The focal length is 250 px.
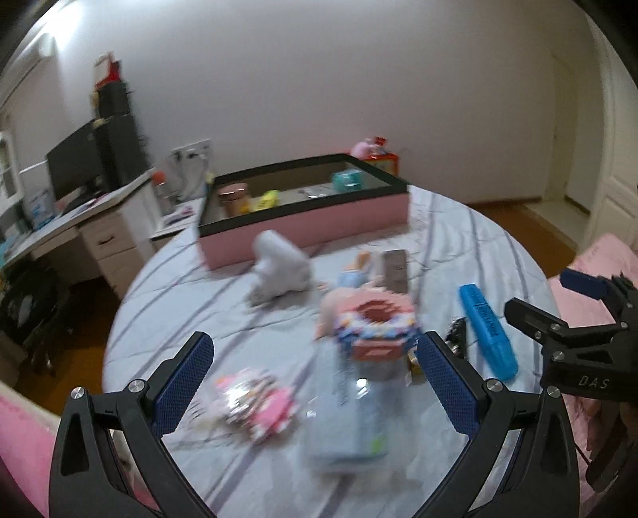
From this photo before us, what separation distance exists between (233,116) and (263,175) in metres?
1.004

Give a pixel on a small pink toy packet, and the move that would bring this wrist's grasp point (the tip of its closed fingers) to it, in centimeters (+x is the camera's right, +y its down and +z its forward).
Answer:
[259, 398], offset (-3.3, 5.0, 0.2)

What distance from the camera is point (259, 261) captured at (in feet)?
0.752

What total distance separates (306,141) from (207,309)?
1331mm

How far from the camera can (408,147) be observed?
57.28 inches

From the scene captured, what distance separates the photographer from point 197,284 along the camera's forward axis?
0.851 feet

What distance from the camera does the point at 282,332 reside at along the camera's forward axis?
0.198 meters

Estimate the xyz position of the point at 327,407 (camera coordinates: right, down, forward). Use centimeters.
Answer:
(0.8, 7.8, 11.5)

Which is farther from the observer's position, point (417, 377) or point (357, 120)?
point (357, 120)

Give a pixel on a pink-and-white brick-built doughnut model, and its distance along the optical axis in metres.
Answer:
(375, 325), 0.133 metres

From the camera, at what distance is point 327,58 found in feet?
3.413

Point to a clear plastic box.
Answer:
[354,414]

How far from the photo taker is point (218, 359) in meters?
0.179

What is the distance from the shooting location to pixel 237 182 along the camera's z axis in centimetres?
44.7

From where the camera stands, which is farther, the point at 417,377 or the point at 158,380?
the point at 417,377

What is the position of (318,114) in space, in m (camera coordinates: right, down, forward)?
(0.028, -0.859, 1.237)

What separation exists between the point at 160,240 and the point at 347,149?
1192mm

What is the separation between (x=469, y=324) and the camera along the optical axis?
17.7cm

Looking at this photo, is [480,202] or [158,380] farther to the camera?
[480,202]

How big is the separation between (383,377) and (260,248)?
15.8cm
